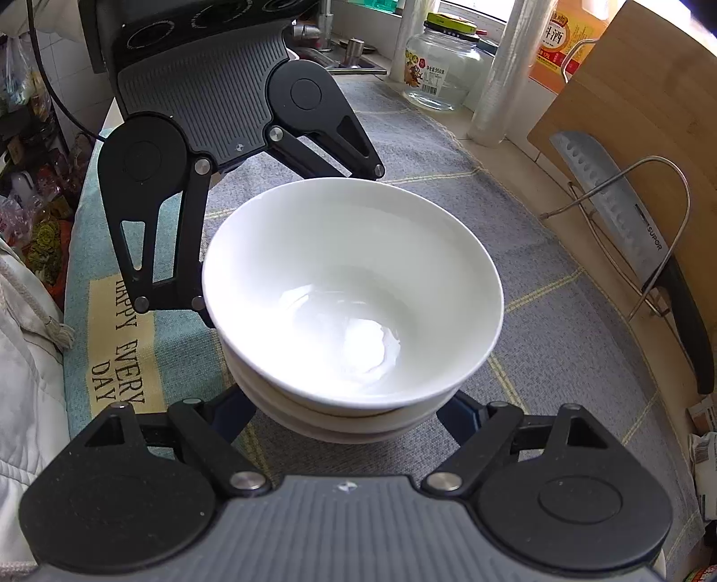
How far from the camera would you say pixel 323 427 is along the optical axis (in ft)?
0.307

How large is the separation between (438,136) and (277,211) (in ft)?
1.009

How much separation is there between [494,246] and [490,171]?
0.133 meters

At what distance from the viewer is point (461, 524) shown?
0.141 feet

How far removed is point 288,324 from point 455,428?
0.078 metres

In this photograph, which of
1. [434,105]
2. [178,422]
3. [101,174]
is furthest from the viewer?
[434,105]

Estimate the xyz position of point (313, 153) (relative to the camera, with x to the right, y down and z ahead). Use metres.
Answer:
(-0.017, -0.075, 0.154)

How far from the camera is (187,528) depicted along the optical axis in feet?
0.129

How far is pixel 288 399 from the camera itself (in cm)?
9.1

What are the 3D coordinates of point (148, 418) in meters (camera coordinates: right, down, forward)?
(-0.061, 0.034, 0.086)

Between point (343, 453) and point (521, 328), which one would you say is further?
point (521, 328)

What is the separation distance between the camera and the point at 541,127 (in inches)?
11.00

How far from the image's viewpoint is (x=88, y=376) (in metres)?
0.162

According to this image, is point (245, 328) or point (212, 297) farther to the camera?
point (245, 328)

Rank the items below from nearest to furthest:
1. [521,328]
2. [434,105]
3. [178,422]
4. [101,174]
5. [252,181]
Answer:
[178,422]
[101,174]
[521,328]
[252,181]
[434,105]

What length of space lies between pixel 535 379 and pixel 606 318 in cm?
11.9

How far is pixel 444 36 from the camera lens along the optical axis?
32.4cm

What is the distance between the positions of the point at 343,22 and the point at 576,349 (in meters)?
0.887

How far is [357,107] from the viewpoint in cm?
37.8

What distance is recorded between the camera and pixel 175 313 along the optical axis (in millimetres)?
197

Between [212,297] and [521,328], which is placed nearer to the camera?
[212,297]

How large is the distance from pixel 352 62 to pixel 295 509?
2.128 feet

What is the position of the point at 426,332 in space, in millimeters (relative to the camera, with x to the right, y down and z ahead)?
(33, 11, 136)
